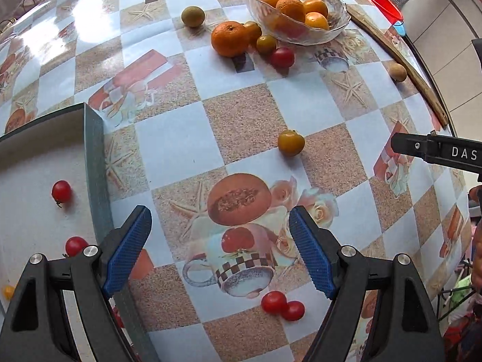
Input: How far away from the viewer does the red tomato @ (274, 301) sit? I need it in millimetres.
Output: 131
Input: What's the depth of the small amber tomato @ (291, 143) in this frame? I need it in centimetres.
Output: 16.1
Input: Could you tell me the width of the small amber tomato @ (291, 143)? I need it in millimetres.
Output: 22
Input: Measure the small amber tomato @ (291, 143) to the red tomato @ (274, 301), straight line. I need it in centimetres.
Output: 12.7
